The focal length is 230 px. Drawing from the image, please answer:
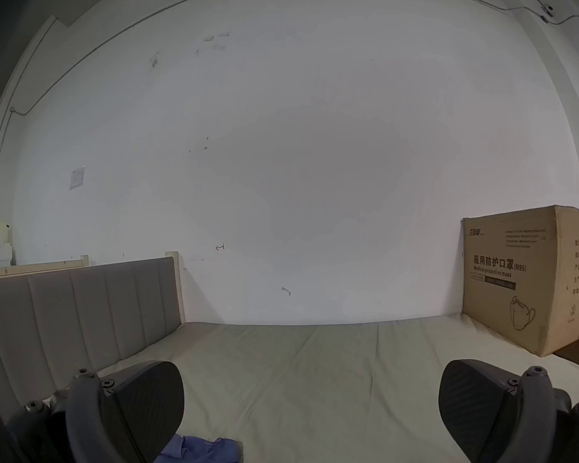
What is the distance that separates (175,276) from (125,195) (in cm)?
65.5

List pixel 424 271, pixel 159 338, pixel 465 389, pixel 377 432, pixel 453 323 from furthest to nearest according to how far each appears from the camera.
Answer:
pixel 424 271 > pixel 159 338 > pixel 453 323 > pixel 377 432 > pixel 465 389

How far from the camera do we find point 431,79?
3.331 ft

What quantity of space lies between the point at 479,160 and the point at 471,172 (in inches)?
4.03

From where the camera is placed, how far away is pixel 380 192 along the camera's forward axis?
104.8 cm

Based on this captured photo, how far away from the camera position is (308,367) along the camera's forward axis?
647mm

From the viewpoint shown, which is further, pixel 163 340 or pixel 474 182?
pixel 474 182

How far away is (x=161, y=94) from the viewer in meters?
1.266

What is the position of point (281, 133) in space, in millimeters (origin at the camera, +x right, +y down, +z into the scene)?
(-50, -498, 1130)

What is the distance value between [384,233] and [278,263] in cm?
52.1

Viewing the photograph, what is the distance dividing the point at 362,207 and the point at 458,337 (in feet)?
2.331

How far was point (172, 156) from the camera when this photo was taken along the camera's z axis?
121.9 centimetres

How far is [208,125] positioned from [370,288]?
122.1cm

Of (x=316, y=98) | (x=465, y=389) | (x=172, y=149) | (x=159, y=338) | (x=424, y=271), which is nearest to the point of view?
(x=465, y=389)

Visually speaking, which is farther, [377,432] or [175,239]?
[175,239]

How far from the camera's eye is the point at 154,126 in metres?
1.256

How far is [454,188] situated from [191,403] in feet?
4.552

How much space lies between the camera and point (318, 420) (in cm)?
39.3

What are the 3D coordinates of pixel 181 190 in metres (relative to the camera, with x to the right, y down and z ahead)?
(-0.597, -0.231, 1.199)

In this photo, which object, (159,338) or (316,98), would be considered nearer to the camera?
(159,338)

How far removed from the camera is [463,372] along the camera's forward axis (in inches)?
2.33

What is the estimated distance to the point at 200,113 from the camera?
1.208m

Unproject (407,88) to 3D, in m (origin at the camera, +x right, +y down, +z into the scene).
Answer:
(0.632, -0.819, 1.039)
